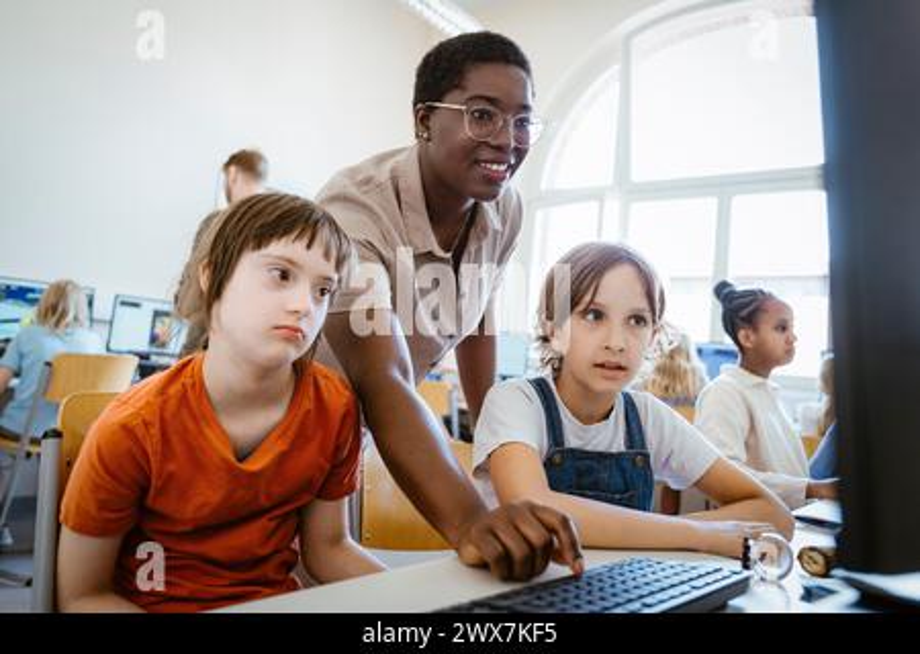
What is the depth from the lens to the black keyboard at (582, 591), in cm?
58.1
